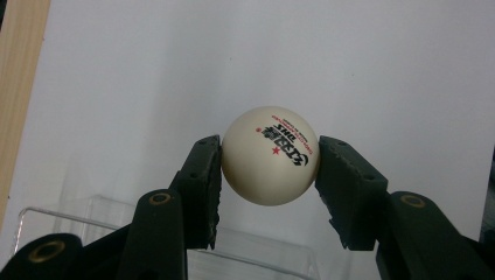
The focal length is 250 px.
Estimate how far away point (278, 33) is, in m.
0.272
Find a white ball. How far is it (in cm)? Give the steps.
Location: (270, 149)
Opposite edges: (270, 106), (270, 204)
Span in pixels = 204 - 106 = 98 px
Actual span ≈ 3.4 cm
Distance = focal length · actual span / span in pixels = 250 · 3.4 / 98 = 8.7 cm
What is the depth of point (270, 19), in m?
0.274
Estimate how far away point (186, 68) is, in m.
0.289
